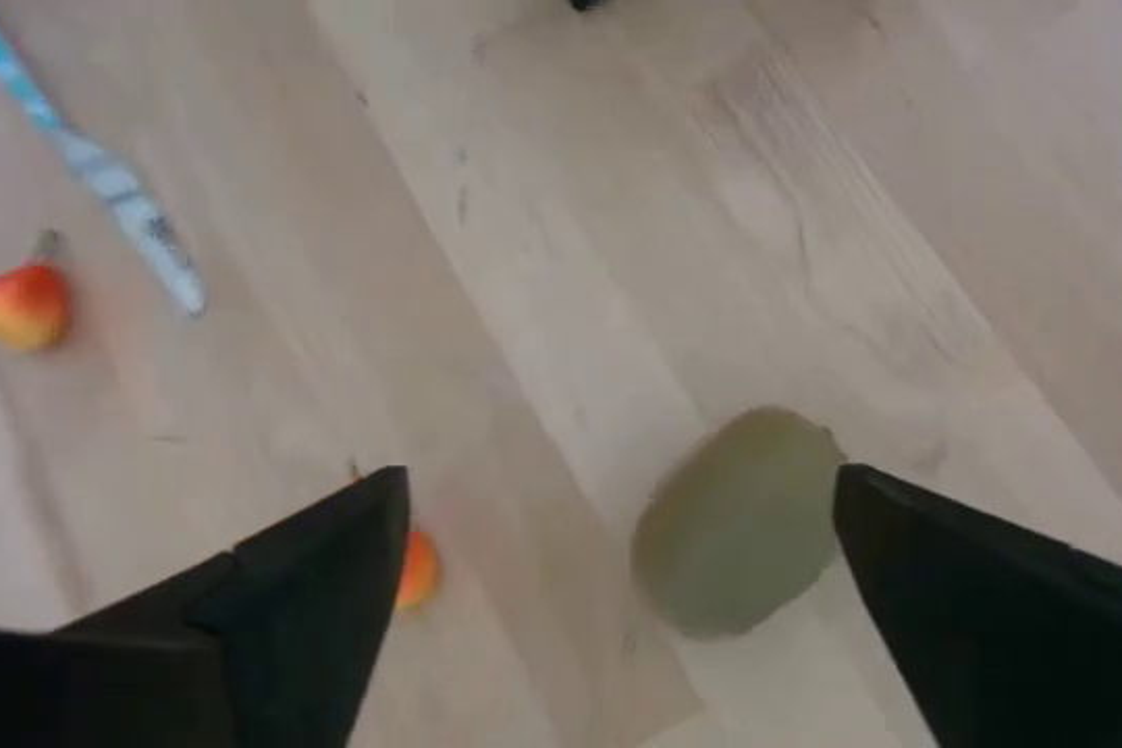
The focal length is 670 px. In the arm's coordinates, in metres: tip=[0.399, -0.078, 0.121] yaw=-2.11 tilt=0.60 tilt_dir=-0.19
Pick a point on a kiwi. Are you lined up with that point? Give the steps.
Kiwi: at (738, 522)
Spot straight below the gripper: (661, 499)
Gap right in the picture ≈ 0.021 m
Gap up in the picture ≈ -0.006 m
Picture right, in the arm's axes = (cos(yaw), sin(yaw)) = (cos(-2.11), sin(-2.11)) = (-0.513, -0.858)
Picture up, in the arm's axes = (-sin(yaw), cos(yaw)) = (0.858, -0.513)
Move = gap right · picture right + gap up · picture up = 0.021 · (-0.513, -0.858) + (-0.006) · (0.858, -0.513) = (-0.016, -0.015) m
Goal = tip + move = (0.399, -0.078) + (-0.016, -0.015) = (0.383, -0.093) m
Distance to move = √((-0.016)² + (-0.015)²) = 0.022 m
Lined up (within 0.02 m)? 0.022 ≥ 0.02, so no
